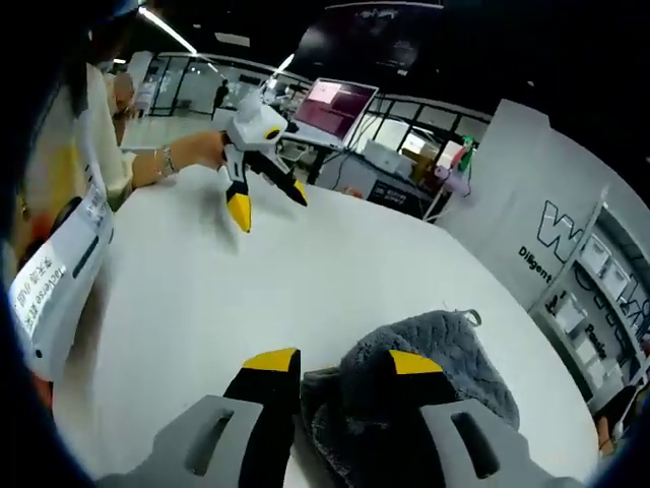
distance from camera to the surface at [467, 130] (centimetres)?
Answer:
272.5
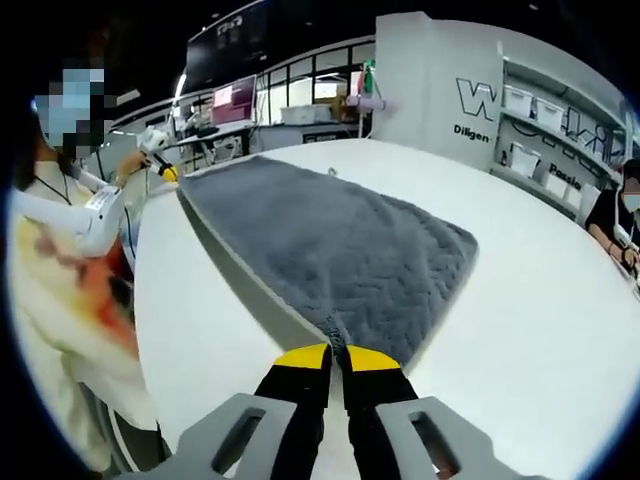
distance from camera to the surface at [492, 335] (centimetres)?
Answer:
15.7
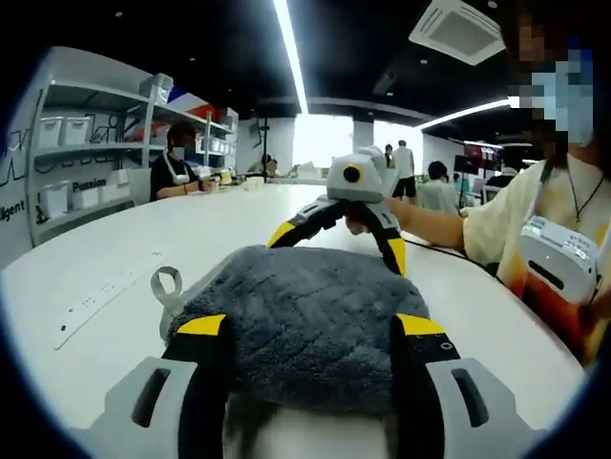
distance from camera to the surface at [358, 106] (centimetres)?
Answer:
452.9
